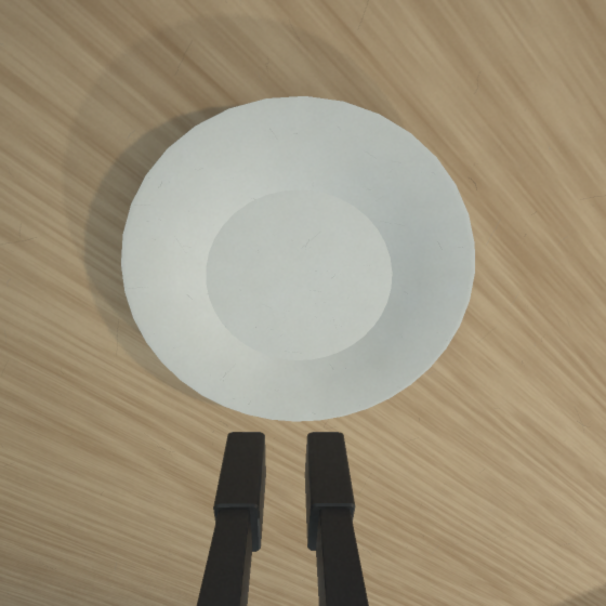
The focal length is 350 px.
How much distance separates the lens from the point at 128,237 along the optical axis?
19.7 centimetres

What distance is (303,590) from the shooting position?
1.398ft

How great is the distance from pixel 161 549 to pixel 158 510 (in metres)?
0.071

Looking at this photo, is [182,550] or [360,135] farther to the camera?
[182,550]

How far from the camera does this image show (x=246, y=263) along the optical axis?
222mm

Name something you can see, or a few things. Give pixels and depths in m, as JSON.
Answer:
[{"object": "plate", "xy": [298, 259], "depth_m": 0.221}]

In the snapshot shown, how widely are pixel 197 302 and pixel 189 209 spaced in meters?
0.063

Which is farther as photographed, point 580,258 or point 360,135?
point 580,258

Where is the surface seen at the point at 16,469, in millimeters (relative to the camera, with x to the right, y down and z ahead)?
(-262, 152, 318)

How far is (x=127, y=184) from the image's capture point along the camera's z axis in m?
0.203

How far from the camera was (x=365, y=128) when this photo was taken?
174 millimetres

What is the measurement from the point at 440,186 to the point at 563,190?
83mm

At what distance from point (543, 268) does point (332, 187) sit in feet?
0.499

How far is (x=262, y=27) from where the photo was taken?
0.555 feet

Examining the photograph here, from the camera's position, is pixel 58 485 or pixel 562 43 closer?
pixel 562 43

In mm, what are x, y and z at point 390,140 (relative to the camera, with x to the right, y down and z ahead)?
(44, -83, 176)

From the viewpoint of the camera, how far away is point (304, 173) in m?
0.194

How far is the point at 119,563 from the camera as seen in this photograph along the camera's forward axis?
1.292ft
